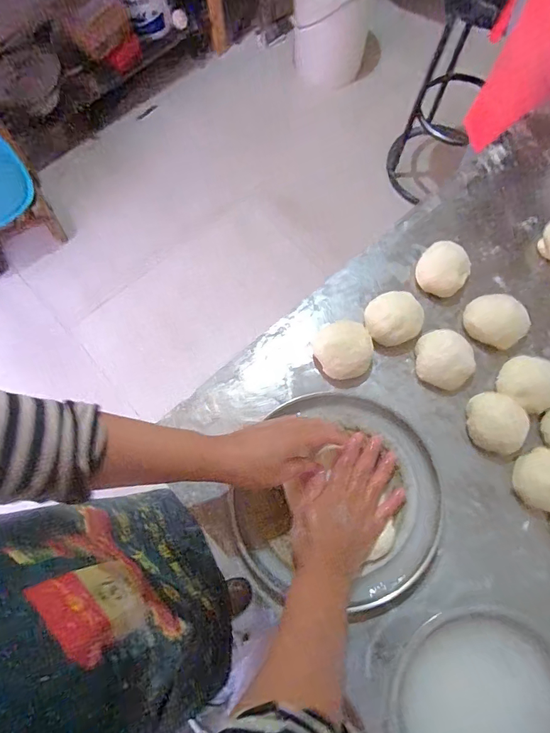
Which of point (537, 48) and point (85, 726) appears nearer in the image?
point (85, 726)

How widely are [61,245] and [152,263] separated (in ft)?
1.061

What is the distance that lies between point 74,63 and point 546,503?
2025 millimetres

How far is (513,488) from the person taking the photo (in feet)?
1.521

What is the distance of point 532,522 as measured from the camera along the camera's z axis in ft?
1.503

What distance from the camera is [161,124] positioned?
1.919m

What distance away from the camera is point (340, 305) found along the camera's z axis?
1.854 feet

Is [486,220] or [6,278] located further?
[6,278]

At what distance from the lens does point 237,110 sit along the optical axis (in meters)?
2.144

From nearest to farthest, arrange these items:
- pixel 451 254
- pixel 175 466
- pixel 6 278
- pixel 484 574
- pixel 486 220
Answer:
pixel 175 466, pixel 484 574, pixel 451 254, pixel 486 220, pixel 6 278

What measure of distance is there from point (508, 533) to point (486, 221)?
1.408 ft

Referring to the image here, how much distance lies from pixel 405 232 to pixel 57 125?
1689 mm

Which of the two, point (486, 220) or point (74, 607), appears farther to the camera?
point (486, 220)

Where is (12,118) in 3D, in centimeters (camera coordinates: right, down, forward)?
(-94.7, -87.7, 162.5)

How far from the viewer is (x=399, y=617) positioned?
0.422 metres

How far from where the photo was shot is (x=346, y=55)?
80.46 inches

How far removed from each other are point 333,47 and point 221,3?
51.5 centimetres

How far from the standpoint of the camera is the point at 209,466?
14.83 inches

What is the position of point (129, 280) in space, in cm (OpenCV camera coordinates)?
(-53.5, -30.5, 158.2)

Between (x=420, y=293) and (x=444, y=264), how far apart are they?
4.5 cm

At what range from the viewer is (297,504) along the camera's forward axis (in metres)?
0.431

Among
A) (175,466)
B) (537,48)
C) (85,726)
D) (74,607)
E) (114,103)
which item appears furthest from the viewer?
(114,103)

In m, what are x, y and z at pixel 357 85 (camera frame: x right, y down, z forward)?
(0.370, -1.213, 1.965)
